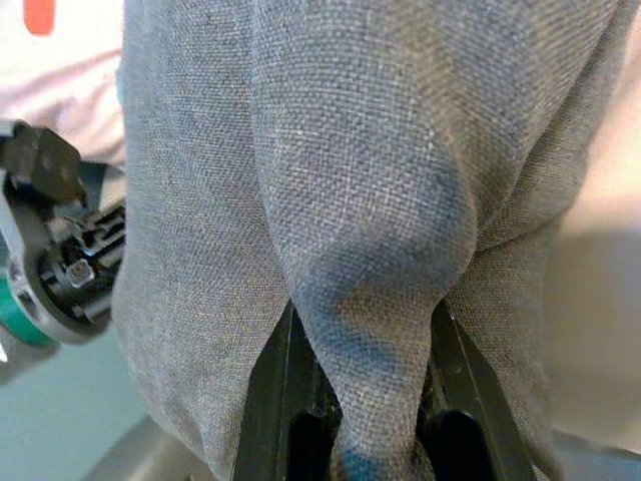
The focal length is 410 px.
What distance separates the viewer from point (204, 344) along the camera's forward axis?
0.359ft

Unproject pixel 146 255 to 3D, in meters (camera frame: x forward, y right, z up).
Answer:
(0.122, -0.052, -0.006)

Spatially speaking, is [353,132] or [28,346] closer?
[353,132]

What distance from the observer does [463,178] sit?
0.198 feet

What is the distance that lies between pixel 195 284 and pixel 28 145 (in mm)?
159

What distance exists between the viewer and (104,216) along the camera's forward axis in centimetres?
19.2

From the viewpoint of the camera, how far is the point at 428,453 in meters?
0.065

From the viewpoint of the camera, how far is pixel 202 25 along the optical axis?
0.085 meters

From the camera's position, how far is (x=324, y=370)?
0.216 feet

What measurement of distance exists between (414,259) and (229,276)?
5.7 cm

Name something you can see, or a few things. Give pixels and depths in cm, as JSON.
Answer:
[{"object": "grey cloth", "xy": [371, 230], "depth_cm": 5.9}]

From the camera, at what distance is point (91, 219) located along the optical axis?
0.196 m

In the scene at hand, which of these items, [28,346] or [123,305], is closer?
[123,305]

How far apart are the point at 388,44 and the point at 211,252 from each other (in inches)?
2.65

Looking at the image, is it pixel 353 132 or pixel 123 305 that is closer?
pixel 353 132

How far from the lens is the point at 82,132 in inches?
15.87

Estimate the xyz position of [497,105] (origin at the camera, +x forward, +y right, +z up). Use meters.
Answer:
(0.061, 0.027, 0.020)

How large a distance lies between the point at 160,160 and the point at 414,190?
0.248 feet
